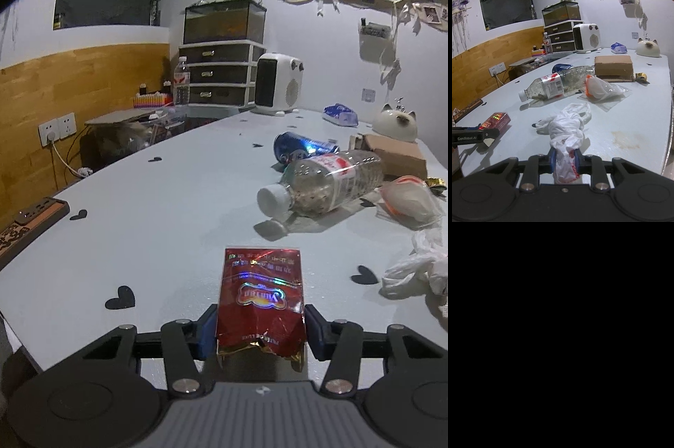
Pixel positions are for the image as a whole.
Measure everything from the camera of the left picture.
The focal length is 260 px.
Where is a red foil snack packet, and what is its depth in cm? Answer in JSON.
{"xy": [261, 284], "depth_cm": 14.8}
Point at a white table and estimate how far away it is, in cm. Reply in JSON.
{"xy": [158, 212], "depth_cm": 29.3}
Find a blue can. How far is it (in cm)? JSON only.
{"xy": [298, 149], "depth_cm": 37.2}
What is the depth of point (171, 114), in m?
0.861
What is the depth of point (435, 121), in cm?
81.4
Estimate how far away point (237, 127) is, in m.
0.656
